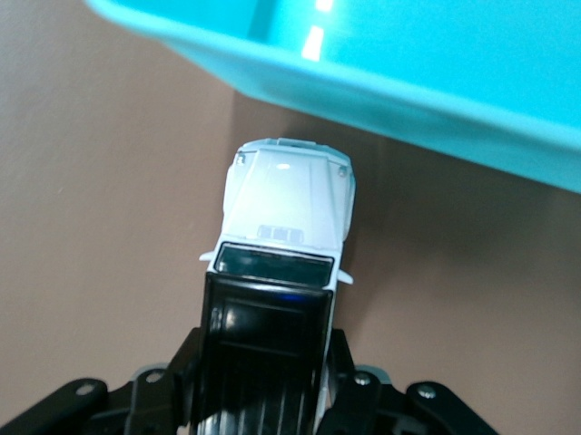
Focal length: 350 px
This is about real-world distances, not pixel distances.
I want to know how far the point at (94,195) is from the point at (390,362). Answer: approx. 18.7 cm
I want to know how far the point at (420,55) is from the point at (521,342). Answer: approx. 15.1 cm
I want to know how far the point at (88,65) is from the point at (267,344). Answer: approx. 18.1 cm
